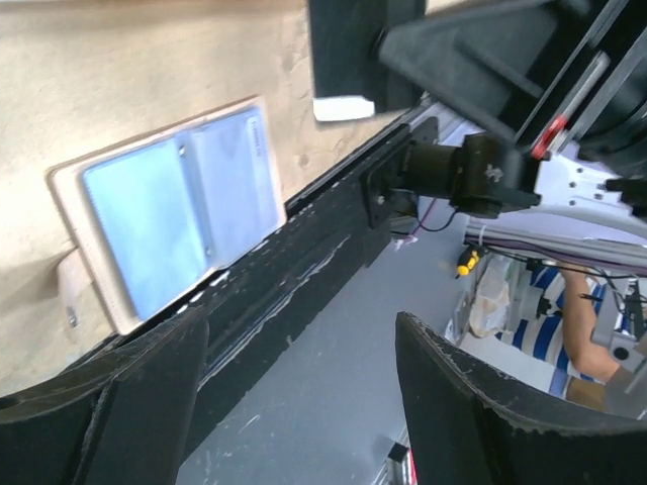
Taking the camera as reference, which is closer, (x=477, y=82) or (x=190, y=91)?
(x=477, y=82)

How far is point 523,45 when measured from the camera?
193mm

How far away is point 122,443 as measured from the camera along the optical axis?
0.081 meters

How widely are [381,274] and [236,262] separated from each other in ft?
0.852

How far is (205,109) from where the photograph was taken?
27.9 centimetres

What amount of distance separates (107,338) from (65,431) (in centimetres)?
21.2

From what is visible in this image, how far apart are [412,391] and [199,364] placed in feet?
0.216

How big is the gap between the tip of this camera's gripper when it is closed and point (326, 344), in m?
0.322

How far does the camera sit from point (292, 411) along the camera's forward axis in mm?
430

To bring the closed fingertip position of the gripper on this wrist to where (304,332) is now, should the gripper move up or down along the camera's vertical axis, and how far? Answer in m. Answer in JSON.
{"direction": "down", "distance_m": 0.062}

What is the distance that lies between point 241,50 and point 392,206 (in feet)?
0.921

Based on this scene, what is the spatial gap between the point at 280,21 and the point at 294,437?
38.2 centimetres

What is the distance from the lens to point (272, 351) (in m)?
0.380

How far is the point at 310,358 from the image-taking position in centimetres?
44.0

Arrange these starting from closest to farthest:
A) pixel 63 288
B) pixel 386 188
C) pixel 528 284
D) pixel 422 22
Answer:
pixel 422 22, pixel 63 288, pixel 386 188, pixel 528 284

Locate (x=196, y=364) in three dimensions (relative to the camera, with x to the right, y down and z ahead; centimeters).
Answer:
(-3.8, 3.7, 13.0)

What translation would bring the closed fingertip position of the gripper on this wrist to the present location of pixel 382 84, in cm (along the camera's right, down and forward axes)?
(3.5, -9.7, 4.7)

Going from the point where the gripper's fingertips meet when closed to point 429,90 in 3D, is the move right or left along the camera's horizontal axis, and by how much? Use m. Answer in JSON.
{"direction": "right", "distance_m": 0.055}

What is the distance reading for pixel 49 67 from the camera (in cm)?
19.9

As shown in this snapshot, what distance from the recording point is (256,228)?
0.329 meters

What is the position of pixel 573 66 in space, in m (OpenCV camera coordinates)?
(0.111, -0.078, 0.192)

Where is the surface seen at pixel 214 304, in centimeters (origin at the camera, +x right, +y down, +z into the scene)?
(-7.9, 4.5, 31.6)

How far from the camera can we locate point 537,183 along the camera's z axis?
434 millimetres

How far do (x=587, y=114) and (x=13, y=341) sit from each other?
0.293 meters

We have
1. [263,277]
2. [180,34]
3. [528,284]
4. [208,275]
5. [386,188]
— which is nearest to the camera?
[180,34]

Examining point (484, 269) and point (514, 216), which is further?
point (484, 269)

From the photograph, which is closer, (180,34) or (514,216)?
(180,34)
